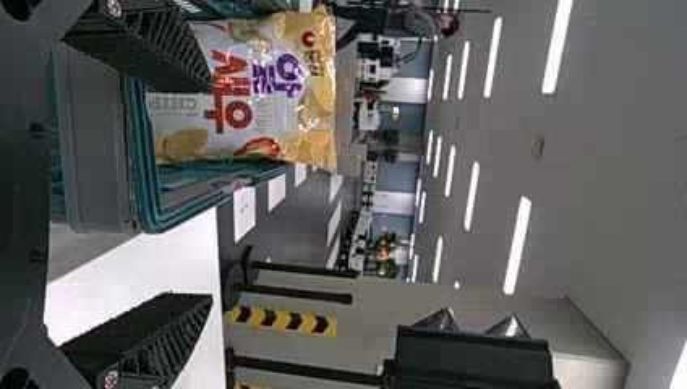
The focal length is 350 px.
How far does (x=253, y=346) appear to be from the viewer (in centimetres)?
261.6

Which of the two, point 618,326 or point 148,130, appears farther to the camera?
point 618,326

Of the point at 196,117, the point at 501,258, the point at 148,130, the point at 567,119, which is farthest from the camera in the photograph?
the point at 501,258

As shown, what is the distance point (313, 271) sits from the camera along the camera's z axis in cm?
283.3

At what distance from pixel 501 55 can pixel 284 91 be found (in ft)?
19.727

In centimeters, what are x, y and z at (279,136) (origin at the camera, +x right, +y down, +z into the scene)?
(-7.1, -6.2, 39.1)

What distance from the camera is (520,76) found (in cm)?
454.9

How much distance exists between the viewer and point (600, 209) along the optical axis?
8.755 ft

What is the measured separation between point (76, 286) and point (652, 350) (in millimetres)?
2844

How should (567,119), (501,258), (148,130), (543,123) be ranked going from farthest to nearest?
(501,258)
(543,123)
(567,119)
(148,130)

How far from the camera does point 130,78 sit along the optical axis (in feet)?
0.593

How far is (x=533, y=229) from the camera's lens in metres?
3.772

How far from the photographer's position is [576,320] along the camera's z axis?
8.756 ft

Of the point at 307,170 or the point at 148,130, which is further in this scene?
the point at 307,170

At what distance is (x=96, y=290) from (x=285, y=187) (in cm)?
345.5

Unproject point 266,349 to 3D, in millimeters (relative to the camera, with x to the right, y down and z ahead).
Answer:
(-574, 1165, 2605)

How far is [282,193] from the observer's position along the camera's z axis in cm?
367.2

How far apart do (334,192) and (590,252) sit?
17.145 feet

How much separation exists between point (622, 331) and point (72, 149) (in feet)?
10.067

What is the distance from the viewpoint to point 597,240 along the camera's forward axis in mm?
2662

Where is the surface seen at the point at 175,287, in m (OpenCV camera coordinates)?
(-0.246, 0.139, 0.513)

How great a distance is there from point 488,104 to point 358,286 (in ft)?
14.372
